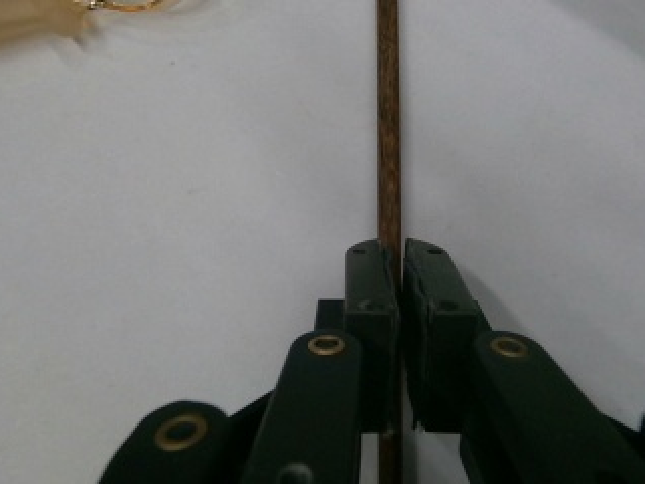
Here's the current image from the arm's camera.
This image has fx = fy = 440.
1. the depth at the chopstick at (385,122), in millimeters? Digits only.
129
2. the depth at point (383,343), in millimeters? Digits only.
73
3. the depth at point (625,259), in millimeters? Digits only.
108
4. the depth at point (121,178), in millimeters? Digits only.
133
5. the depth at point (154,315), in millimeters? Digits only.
117
